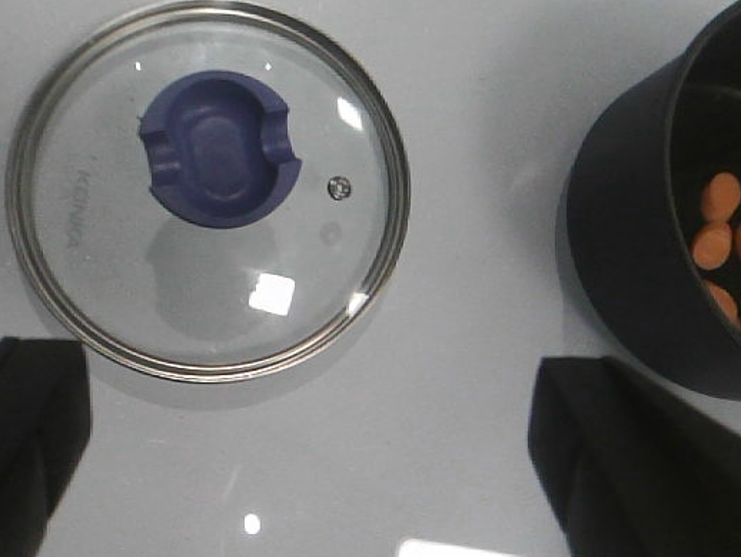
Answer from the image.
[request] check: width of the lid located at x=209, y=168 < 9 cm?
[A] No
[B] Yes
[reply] [A]
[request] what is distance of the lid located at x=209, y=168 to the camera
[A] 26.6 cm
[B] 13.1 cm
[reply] [A]
